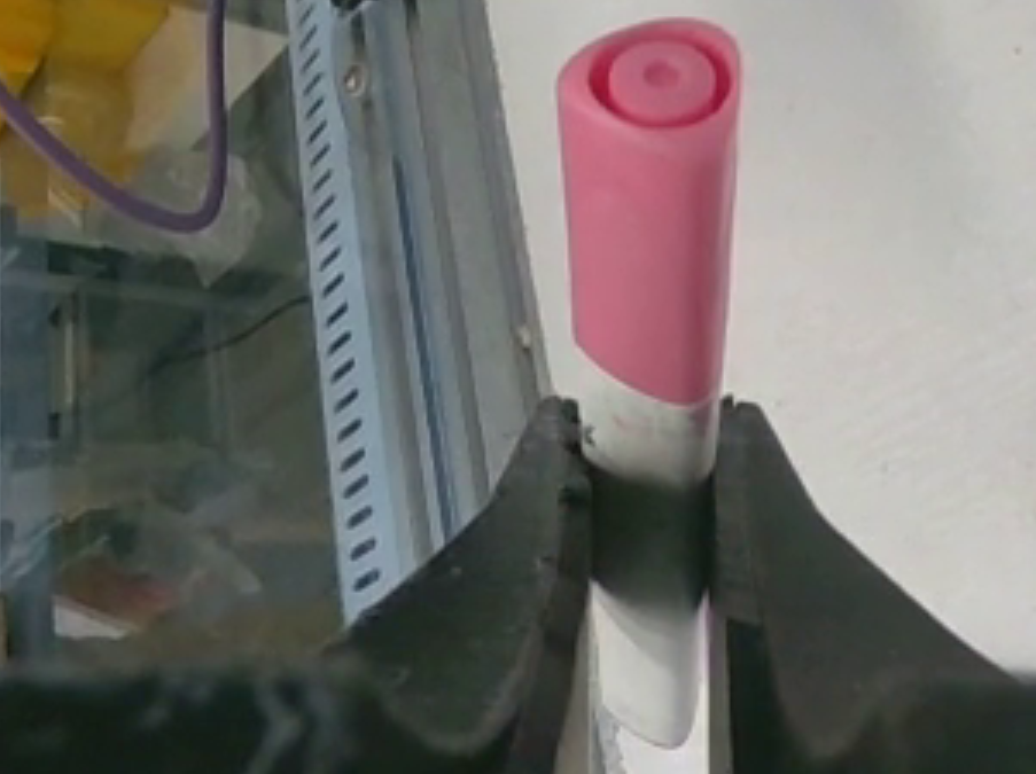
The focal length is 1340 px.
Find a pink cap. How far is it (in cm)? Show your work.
Location: (655, 91)
Endpoints: (569, 213), (731, 213)
Span in pixels = 731 − 569 = 162 px
True span ≈ 1.1 cm
Depth = focal length × true span / span in pixels = 1340 × 1.1 / 162 = 9.1 cm
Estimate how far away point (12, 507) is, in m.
0.70
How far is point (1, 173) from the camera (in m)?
0.80
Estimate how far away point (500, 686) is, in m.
0.07
